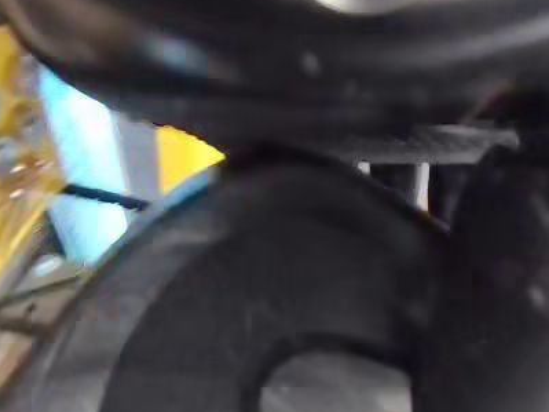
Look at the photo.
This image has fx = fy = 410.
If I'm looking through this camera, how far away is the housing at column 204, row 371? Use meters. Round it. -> ~0.09 m
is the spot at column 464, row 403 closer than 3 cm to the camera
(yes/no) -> No
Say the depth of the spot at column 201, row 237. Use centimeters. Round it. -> ~8 cm
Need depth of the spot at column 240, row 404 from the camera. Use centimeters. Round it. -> ~9 cm
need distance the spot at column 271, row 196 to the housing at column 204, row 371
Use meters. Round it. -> ~0.04 m
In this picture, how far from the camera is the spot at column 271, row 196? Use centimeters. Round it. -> ~8 cm
